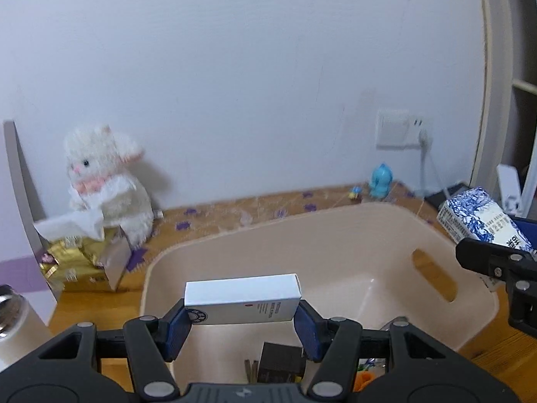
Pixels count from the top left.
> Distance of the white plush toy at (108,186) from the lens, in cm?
approximately 43 cm
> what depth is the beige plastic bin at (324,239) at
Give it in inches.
approximately 13 in
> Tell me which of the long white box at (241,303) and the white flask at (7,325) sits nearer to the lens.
the long white box
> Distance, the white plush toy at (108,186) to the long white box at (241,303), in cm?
approximately 39 cm
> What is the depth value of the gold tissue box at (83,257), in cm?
approximately 39 cm
